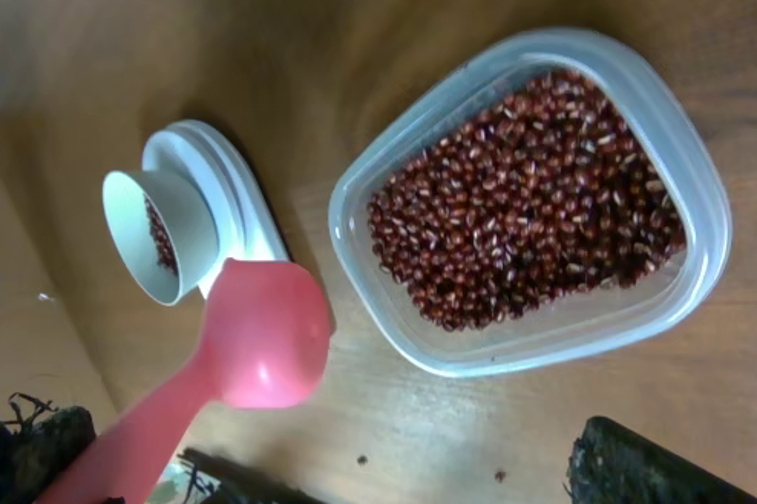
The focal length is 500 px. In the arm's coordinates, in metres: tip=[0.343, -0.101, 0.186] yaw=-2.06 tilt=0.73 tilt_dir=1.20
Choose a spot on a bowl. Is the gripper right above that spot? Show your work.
Bowl: at (596, 320)
Where the gripper would land: (608, 199)
Offset right in the picture ≈ 0.014 m, ignoring height (the point only appears left of the landing spot because of the viewpoint)
Offset up in the picture ≈ -0.037 m
Picture right, in the arm's axes = (cos(yaw), sin(yaw)) = (cos(-2.06), sin(-2.06)) = (-0.470, -0.883)
Picture up, in the arm's axes = (-sin(yaw), cos(yaw)) = (0.883, -0.470)
Move = offset right × picture right + offset up × picture up = 0.014 × (-0.470, -0.883) + (-0.037) × (0.883, -0.470) = (-0.039, 0.005) m
New position = tip + move = (0.343, -0.101) + (-0.039, 0.005) = (0.304, -0.096) m
Length of the move = √((-0.039)² + 0.005²) = 0.039 m
Lined up (within 0.02 m)? 0.039 ≥ 0.02, so no
